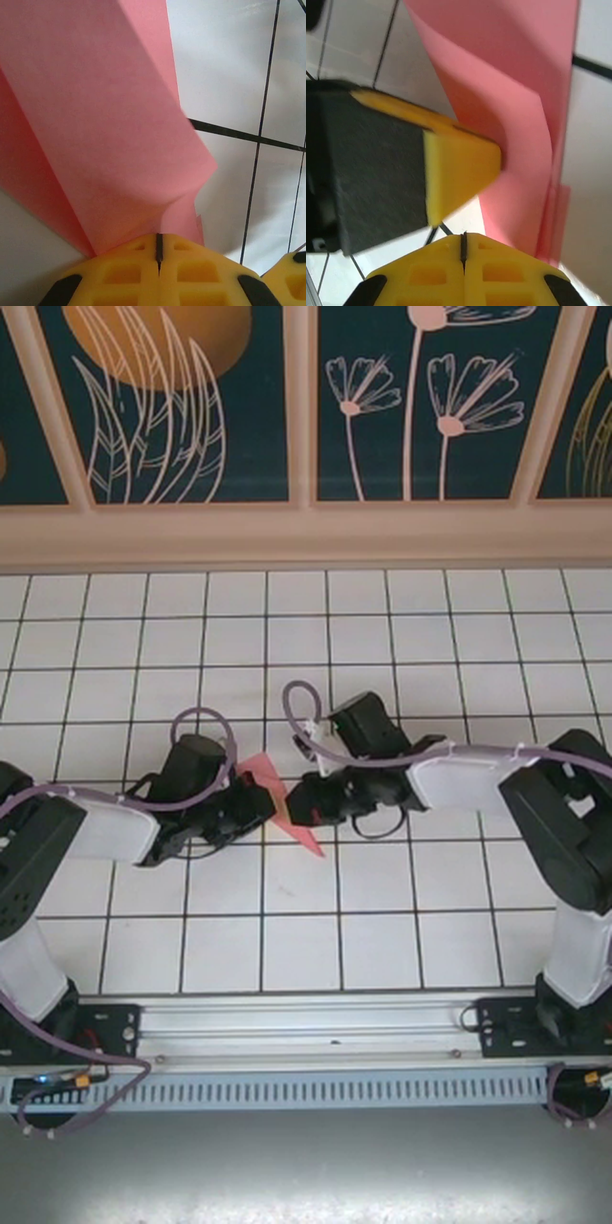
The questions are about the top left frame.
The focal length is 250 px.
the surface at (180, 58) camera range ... 3.7 inches.
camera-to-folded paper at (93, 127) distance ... 2.9 inches.
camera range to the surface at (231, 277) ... 2.5 inches.
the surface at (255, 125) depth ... 5.8 inches.
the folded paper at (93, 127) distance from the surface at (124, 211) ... 1.2 inches.
